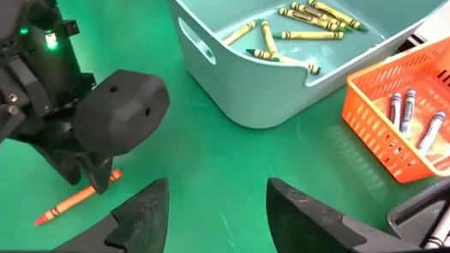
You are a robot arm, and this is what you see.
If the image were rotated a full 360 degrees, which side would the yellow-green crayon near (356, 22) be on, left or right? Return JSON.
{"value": "right"}

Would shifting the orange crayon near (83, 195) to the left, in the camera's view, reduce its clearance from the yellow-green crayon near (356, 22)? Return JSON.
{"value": "no"}

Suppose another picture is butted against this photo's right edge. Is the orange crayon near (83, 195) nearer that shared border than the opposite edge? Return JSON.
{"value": "no"}

